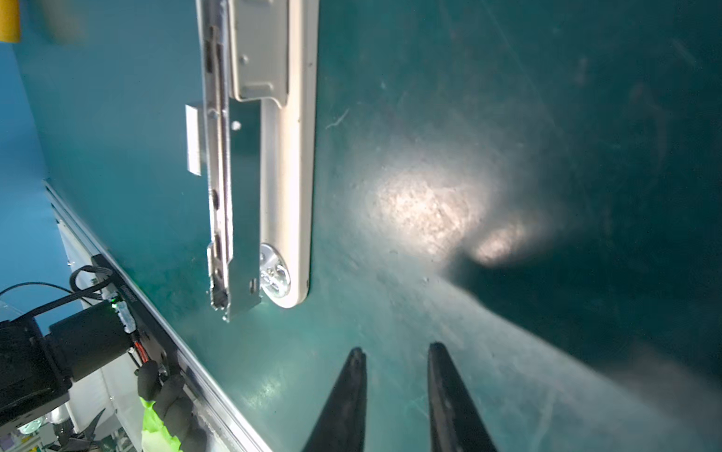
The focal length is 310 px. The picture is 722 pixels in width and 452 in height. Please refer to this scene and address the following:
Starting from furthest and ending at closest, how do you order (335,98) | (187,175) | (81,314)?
(81,314)
(187,175)
(335,98)

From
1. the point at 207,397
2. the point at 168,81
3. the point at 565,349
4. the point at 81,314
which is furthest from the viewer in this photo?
the point at 81,314

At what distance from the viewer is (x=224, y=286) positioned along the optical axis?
0.150m

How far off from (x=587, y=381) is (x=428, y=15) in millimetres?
111

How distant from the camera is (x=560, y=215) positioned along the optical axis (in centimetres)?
8.1

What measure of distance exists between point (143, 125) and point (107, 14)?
72 millimetres

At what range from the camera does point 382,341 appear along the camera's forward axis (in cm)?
14.8

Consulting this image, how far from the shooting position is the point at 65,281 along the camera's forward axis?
0.672 m

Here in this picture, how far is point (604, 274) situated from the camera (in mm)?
80

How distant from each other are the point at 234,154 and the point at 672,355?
14.5 centimetres

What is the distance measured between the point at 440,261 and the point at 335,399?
5.4 centimetres

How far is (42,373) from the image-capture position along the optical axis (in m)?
0.346

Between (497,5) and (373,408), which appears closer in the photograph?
(497,5)

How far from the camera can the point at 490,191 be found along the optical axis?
9.1 centimetres

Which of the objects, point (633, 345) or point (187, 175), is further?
point (187, 175)

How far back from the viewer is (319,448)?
67mm

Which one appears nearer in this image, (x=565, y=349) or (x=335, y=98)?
(x=565, y=349)

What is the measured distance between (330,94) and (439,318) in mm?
90

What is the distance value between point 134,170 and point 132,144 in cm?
2.5

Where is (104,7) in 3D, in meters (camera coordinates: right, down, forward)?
(-0.177, -0.142, 0.220)

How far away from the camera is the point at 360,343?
15.9 cm

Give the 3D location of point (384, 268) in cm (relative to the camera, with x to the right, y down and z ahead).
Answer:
(1.1, 1.5, 13.2)

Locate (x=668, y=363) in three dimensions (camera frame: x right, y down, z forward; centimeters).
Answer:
(7.9, 3.3, 7.8)
